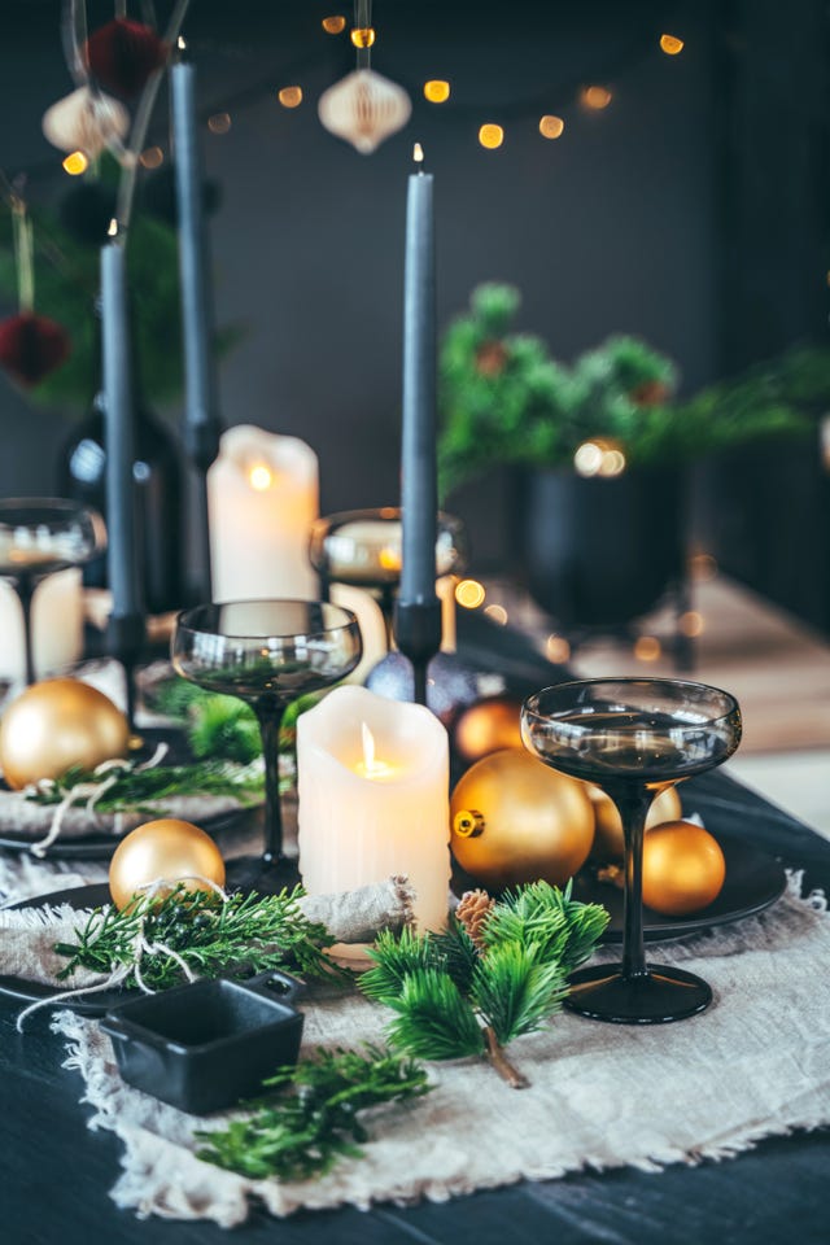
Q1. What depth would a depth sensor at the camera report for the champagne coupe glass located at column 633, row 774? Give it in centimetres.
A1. 103.2 cm

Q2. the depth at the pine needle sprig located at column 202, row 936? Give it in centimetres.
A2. 105.6 cm

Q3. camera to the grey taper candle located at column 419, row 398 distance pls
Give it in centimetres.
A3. 117.4 cm

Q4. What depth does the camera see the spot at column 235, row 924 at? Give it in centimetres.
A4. 105.9 cm

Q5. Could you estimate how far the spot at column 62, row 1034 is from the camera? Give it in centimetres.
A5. 104.2 cm

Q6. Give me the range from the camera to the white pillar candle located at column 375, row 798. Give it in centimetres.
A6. 109.0 cm

